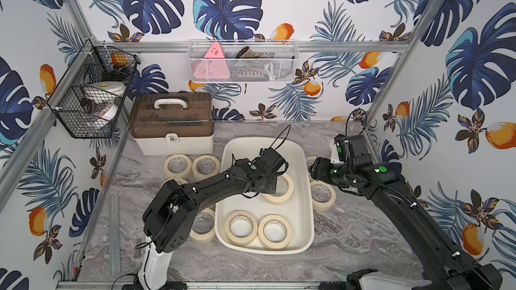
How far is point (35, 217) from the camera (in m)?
0.695
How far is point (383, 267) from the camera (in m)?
0.820
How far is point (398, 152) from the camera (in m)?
1.030
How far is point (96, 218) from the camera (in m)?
0.946
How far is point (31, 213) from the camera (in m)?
0.676
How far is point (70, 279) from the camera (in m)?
0.840
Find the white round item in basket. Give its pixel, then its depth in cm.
(104, 93), 81.0 cm
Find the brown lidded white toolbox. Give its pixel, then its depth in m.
(162, 123), 0.935 m
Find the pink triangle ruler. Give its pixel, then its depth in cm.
(213, 66), 88.8 cm
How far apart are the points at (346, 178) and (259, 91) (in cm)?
63.1
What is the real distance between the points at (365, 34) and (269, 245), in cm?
84.1
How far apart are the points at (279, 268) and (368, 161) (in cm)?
45.8
